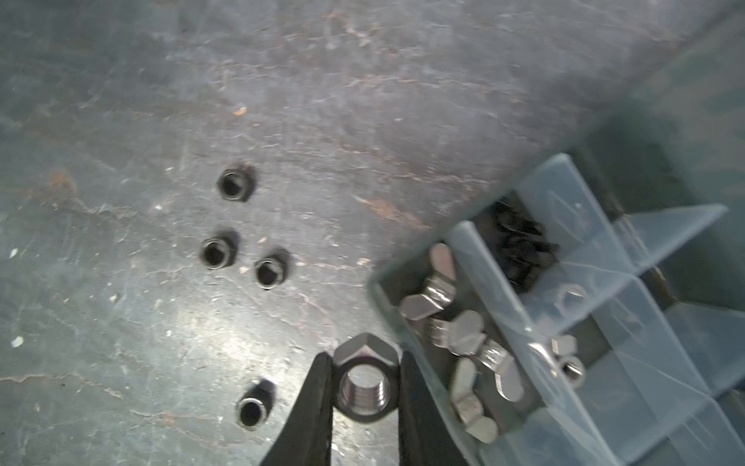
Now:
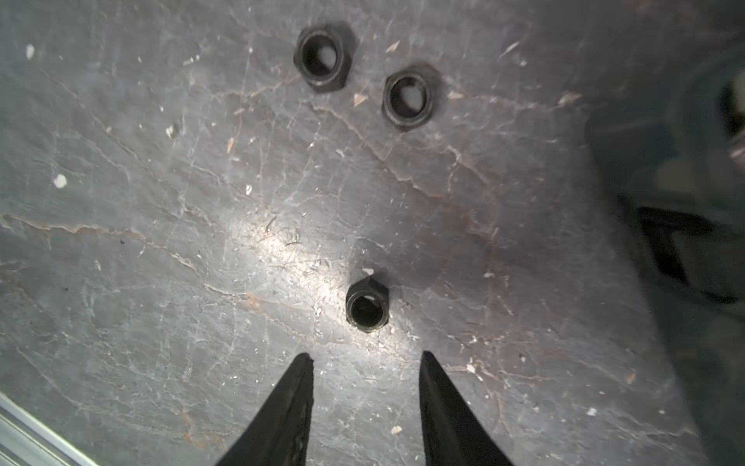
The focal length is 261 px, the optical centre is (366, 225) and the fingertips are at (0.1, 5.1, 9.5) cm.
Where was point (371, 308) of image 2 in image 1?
[255, 410]
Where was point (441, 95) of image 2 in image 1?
[292, 264]
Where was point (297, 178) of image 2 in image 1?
[204, 322]
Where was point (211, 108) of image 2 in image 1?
[145, 281]
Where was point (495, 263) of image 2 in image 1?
[339, 364]
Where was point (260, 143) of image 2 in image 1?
[179, 301]
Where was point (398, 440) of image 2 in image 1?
out of view
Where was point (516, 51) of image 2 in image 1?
[331, 239]
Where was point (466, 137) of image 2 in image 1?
[310, 287]
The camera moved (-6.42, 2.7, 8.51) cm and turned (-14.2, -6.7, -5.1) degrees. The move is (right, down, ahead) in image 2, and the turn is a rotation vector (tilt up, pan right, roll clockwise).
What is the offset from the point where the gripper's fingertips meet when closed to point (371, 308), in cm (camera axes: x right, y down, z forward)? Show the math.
In image 1: (255, 410)
Lens distortion: small
With the camera's turn undone = (255, 410) rotated by (14.2, 6.7, 5.1) degrees = (290, 314)
Disparity in x = 290 - 371 = -81 px
Pixels from centre = 290 - 366 = -76 px
Depth = (focal length * move right - pixels from centre * move ahead) / disparity = (261 * (-6.42) - (-76) * 8.51) / (-81) = (-1675.62 - (-646.76)) / (-81) = -1028.86 / (-81) = 12.7 cm
Right of the camera ≈ 0.2 cm
Down from the camera ≈ 3.7 cm
From the fingertips = (right, down, depth) - fingertips = (0.2, 3.7, 12.7) - (0.1, 5.1, 9.5) = (0.1, -1.4, 3.2) cm
Would closing now pinch that exact spot? no
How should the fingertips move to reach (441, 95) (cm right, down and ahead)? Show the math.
In image 1: (292, 264)
Lens distortion: small
With the camera's turn undone = (292, 264) rotated by (14.2, 6.7, 5.1) degrees = (324, 194)
Disparity in x = 324 - 441 = -117 px
Pixels from centre = 324 - 366 = -42 px
Depth = (focal length * move right - pixels from centre * move ahead) / disparity = (261 * (-6.42) - (-42) * 8.51) / (-117) = (-1675.62 - (-357.42)) / (-117) = -1318.2 / (-117) = 11.3 cm
Right of the camera ≈ 3.2 cm
Down from the camera ≈ -5.2 cm
From the fingertips = (right, down, depth) - fingertips = (3.2, -5.2, 11.3) - (0.1, 5.1, 9.5) = (3.1, -10.3, 1.8) cm
Would closing now pinch that exact spot? no
